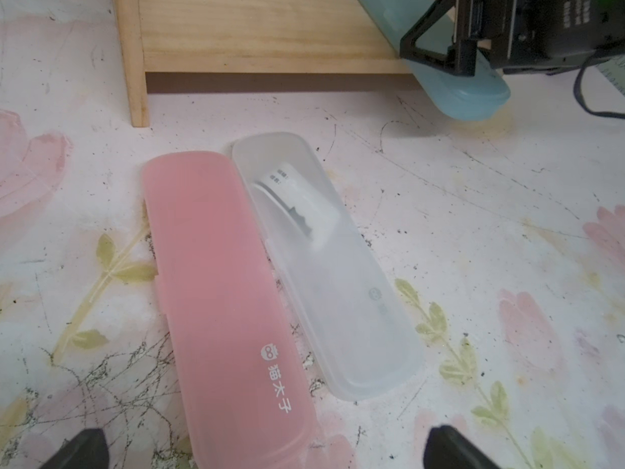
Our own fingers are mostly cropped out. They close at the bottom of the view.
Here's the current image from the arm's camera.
To get my fingers lined up with the pink case seen at x=229, y=317, which way and how far do I move sideways?
[1] left by 24 millimeters [2] right by 24 millimeters
1
What's the camera depth reading for the pink case seen at x=229, y=317?
[1] 219 millimeters [2] 314 millimeters [3] 153 millimeters [4] 107 millimeters
1
